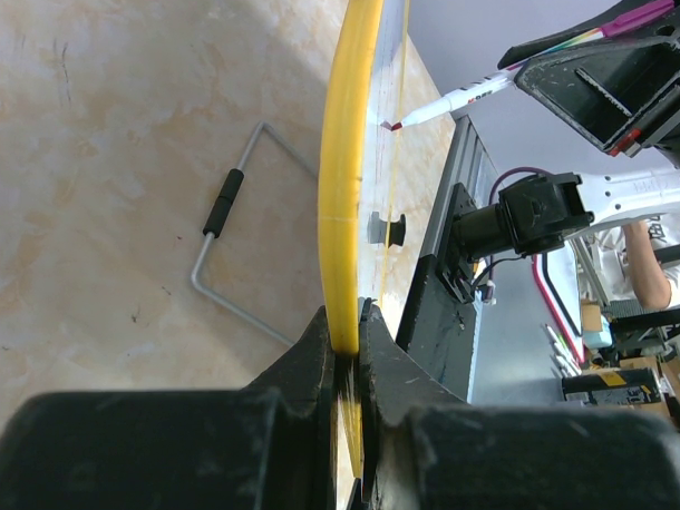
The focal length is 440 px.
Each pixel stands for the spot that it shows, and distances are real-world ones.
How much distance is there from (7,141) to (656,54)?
333 millimetres

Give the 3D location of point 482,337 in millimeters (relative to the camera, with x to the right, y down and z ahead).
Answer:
(186, 109, 566)

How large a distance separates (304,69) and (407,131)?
0.652ft

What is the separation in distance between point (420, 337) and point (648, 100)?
0.900ft

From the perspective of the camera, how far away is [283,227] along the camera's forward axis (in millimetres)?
323

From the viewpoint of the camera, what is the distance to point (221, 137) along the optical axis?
296 mm

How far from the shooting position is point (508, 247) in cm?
52.7

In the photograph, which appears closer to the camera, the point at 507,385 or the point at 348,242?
the point at 348,242

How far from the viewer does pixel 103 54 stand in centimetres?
24.2

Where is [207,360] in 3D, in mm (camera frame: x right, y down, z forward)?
(-74, 59, 245)

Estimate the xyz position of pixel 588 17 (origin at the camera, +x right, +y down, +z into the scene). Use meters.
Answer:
(0.361, -0.347, 0.626)

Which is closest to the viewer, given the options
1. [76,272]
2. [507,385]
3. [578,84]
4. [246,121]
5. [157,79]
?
[76,272]

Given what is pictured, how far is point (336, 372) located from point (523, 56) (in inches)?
9.02

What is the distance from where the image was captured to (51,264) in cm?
19.4

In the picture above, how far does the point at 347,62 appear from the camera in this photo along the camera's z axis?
0.073 m

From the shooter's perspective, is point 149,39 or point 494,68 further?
point 494,68

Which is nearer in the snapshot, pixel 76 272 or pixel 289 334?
pixel 76 272

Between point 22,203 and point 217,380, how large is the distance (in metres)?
0.129

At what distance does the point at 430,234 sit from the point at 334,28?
0.256 m

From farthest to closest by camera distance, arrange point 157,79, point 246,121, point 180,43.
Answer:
point 246,121 > point 180,43 > point 157,79

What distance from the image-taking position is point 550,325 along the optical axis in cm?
85.3

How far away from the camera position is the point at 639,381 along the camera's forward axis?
68.7 centimetres

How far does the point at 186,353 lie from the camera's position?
23.5 centimetres
